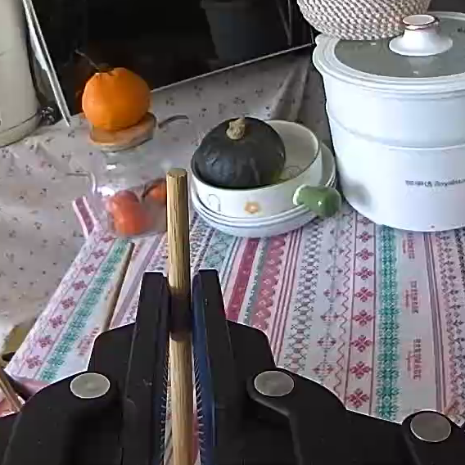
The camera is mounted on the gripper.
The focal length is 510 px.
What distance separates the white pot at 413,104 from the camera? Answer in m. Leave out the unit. 0.405
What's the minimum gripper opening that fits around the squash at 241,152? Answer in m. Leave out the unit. 0.101
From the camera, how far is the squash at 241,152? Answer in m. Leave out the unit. 0.538
